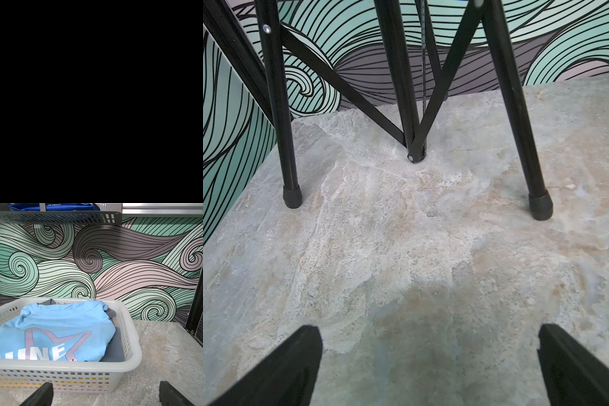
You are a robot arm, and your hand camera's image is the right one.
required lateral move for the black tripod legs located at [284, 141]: left
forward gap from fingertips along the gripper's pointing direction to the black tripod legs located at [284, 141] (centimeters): 15.6
